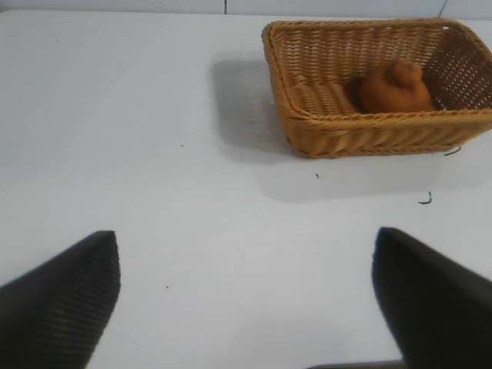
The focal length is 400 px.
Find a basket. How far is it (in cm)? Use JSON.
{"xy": [362, 135], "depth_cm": 42.6}
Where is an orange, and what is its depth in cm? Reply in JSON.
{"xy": [394, 87], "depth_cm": 48.0}
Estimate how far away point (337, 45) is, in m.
0.523
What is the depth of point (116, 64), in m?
0.564
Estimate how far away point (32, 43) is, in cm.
57.9
